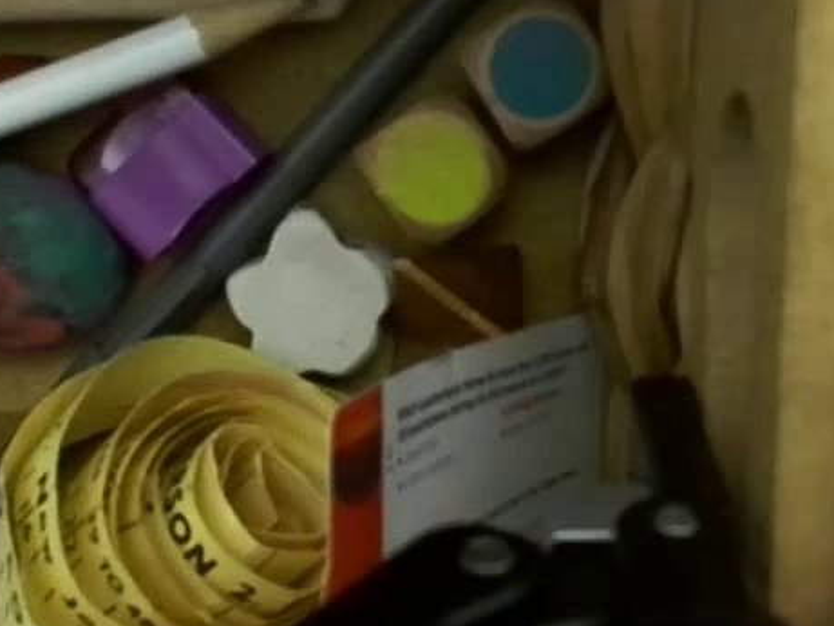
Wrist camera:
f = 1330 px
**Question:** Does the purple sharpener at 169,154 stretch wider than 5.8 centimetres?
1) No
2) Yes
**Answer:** 1

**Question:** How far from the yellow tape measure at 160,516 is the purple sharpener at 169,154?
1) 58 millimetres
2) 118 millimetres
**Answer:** 1

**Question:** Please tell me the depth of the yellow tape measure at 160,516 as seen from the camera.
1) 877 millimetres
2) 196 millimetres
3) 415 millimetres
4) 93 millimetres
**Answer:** 2

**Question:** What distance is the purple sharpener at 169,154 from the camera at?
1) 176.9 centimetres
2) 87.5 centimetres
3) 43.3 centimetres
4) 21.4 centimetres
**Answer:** 4

